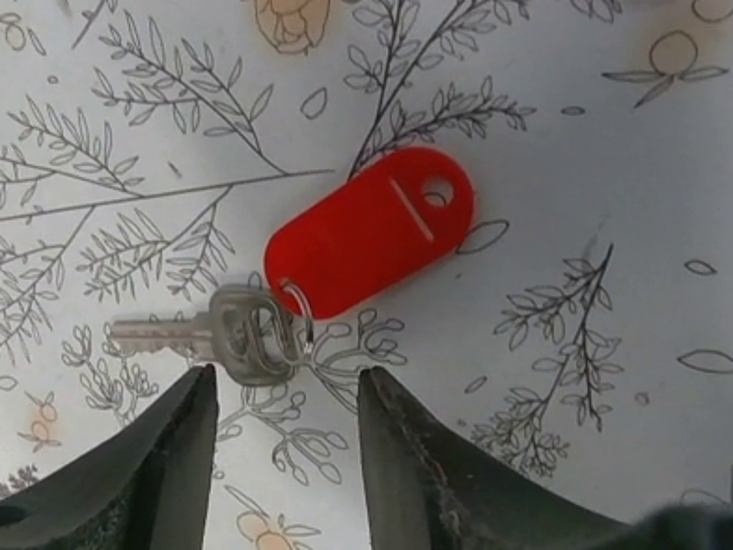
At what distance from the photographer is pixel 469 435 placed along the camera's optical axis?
0.16m

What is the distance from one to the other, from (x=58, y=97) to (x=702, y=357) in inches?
5.80

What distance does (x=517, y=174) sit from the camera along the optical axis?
136 mm

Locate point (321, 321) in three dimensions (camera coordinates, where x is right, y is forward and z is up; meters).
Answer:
(-0.010, 0.161, -0.010)

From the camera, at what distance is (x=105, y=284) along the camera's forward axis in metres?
0.18

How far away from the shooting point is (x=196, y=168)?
0.524 feet

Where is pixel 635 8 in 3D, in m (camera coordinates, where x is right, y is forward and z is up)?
(0.042, 0.122, 0.042)

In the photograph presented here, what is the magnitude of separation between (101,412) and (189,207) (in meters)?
0.07

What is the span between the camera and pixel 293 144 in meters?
0.15

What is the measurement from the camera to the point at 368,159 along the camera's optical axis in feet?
0.48

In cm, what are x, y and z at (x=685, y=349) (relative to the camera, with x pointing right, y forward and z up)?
(5.6, 13.6, -1.3)

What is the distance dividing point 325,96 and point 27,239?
95mm

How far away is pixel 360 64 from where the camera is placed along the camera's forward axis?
5.50 inches

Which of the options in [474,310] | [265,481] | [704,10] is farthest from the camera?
[265,481]

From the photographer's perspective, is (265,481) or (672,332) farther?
(265,481)

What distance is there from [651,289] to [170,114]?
0.339ft

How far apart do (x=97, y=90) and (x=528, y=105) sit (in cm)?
9.6

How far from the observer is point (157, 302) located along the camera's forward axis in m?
0.18

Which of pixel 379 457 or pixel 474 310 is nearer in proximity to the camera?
pixel 379 457

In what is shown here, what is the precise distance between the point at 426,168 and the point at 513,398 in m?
0.05

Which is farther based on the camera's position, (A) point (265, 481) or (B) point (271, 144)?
(A) point (265, 481)

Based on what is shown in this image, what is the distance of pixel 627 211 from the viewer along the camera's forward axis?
0.432 ft

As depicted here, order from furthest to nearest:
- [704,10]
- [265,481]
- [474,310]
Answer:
[265,481] → [474,310] → [704,10]
